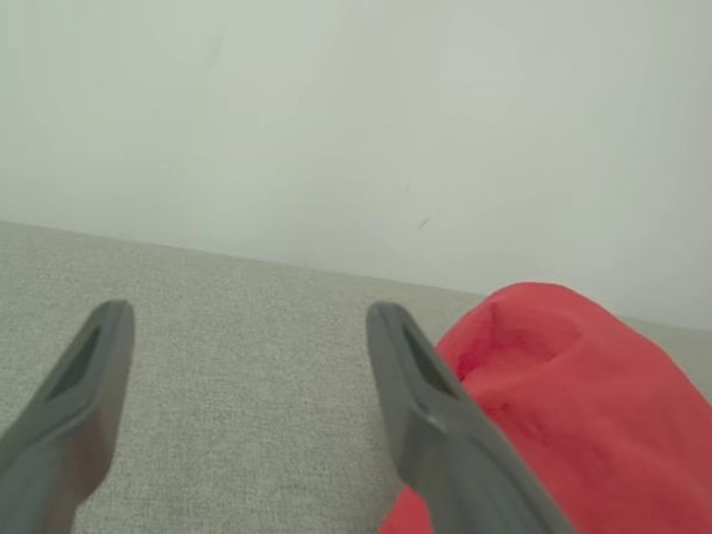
The surface at 287,45 is how far from the camera?
A) 265 millimetres B) 1276 millimetres C) 582 millimetres
Answer: C
Could you figure out which of the surface at 37,27 and the surface at 706,209 is farther away?
A) the surface at 37,27 B) the surface at 706,209
Answer: B
So is the surface at 205,203 further from the camera than 300 millimetres, would you say?
A) No B) Yes
Answer: B
Check whether the distance from the camera to the surface at 662,84 exceeds 500 millimetres.
A) Yes B) No
Answer: A
